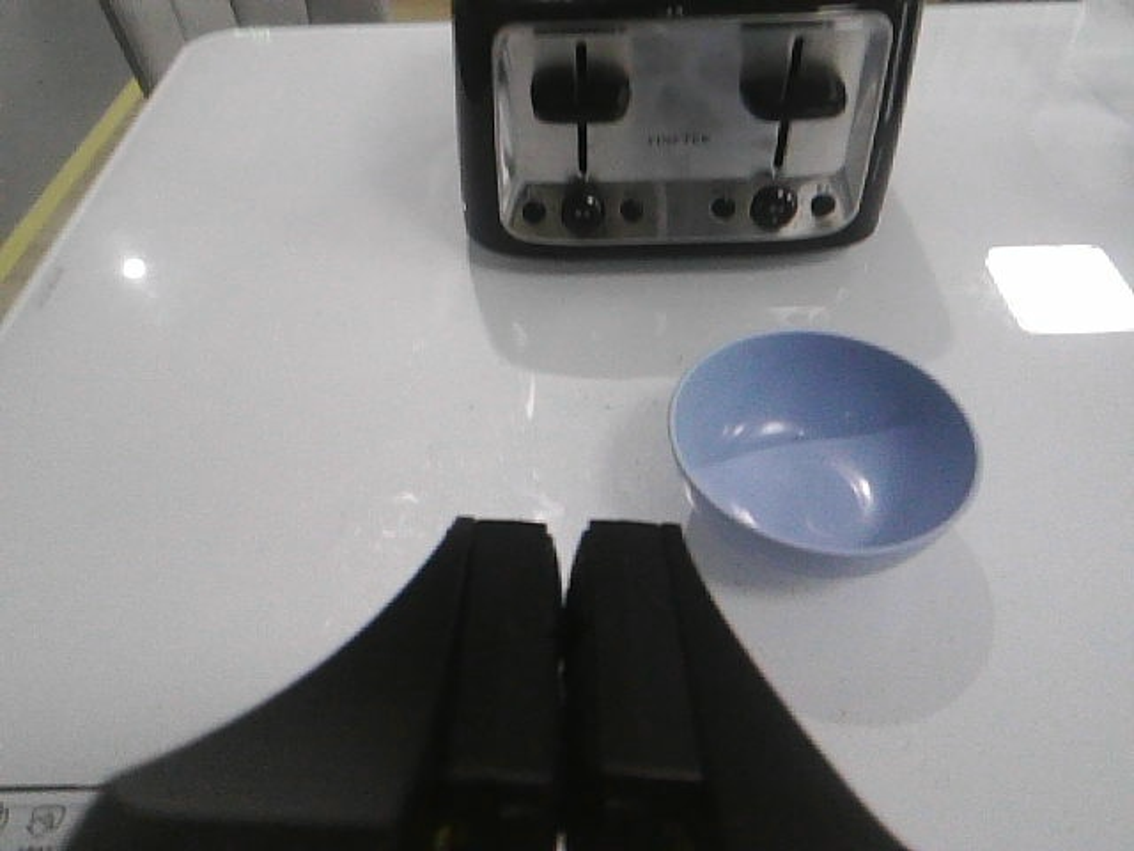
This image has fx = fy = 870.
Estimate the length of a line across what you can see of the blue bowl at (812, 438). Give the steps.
True size ≈ 13.1 cm
Edge pixels: (674, 446), (975, 446)
Size in the image = 975 - 674 = 301 px
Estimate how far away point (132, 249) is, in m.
0.60
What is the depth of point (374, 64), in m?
0.78
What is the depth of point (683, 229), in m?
0.54
